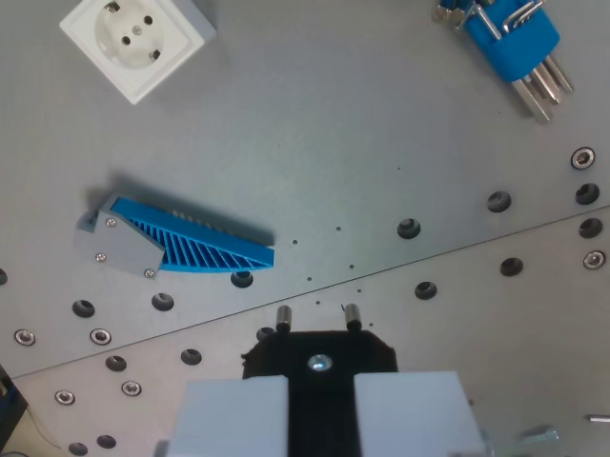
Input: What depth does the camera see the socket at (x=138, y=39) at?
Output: 35 centimeters
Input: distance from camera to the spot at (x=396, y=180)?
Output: 44 centimeters
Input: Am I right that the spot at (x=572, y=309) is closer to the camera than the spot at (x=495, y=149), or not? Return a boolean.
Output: False
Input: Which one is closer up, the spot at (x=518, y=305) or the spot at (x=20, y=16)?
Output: The spot at (x=20, y=16)
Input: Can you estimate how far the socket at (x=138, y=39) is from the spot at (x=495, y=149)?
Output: 26 centimeters
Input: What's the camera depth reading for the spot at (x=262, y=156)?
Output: 43 centimeters
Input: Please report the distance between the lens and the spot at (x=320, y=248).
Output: 46 centimeters
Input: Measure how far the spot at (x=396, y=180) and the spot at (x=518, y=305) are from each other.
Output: 16 centimeters
